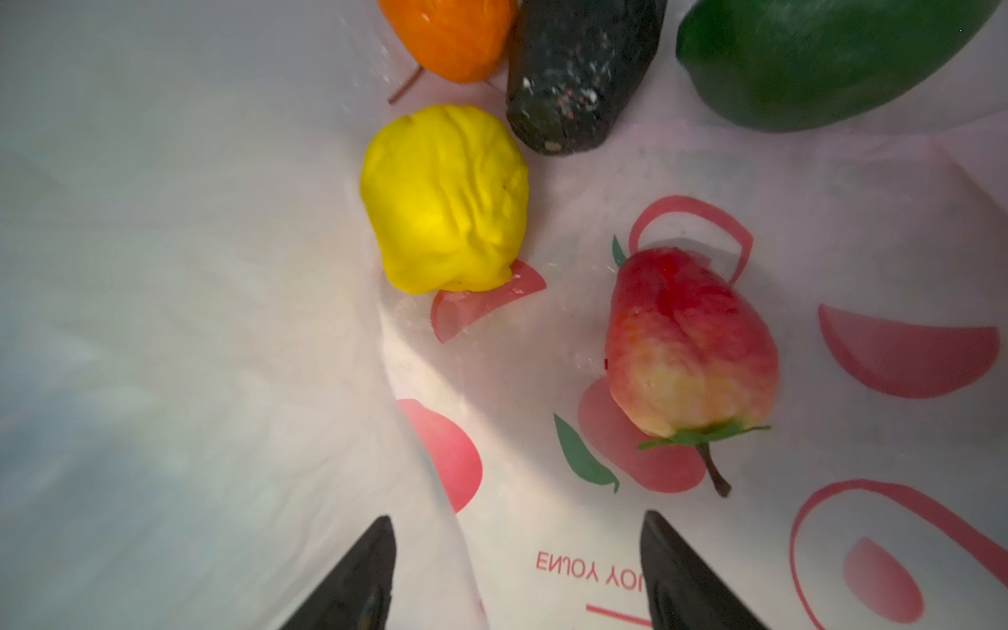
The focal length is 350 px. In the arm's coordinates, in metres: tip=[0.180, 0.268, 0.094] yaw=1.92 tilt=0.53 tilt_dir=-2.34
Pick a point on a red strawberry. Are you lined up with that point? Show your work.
Red strawberry: pixel (690, 344)
Spot straight below the gripper: (550, 434)
Gap right in the picture ≈ 0.053 m
Gap up in the picture ≈ 0.044 m
Picture right, in the arm's axes = (cos(yaw), sin(yaw)) = (cos(1.92), sin(1.92)) = (-0.342, 0.940)
Picture up, in the arm's axes = (-sin(yaw), cos(yaw)) = (-0.940, -0.342)
Move = gap right * picture right + gap up * picture up = 0.053 * (-0.342, 0.940) + 0.044 * (-0.940, -0.342) = (-0.059, 0.035) m
Goal = tip + move = (0.180, 0.268) + (-0.059, 0.035) = (0.121, 0.303) m
Length of the move = sqrt((-0.059)^2 + 0.035^2) = 0.069 m
Lined up (within 0.02 m)? 0.069 >= 0.02, so no
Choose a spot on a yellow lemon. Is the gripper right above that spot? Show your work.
Yellow lemon: pixel (444, 198)
Spot straight below the gripper: (550, 434)
Gap right in the picture ≈ -0.029 m
Gap up in the picture ≈ 0.092 m
Picture right, in the arm's axes = (cos(yaw), sin(yaw)) = (cos(1.92), sin(1.92)) = (-0.342, 0.940)
Picture up, in the arm's axes = (-sin(yaw), cos(yaw)) = (-0.940, -0.342)
Move = gap right * picture right + gap up * picture up = -0.029 * (-0.342, 0.940) + 0.092 * (-0.940, -0.342) = (-0.077, -0.059) m
Goal = tip + move = (0.180, 0.268) + (-0.077, -0.059) = (0.103, 0.209) m
Length of the move = sqrt((-0.077)^2 + (-0.059)^2) = 0.097 m
Lined up (within 0.02 m)? 0.097 >= 0.02, so no
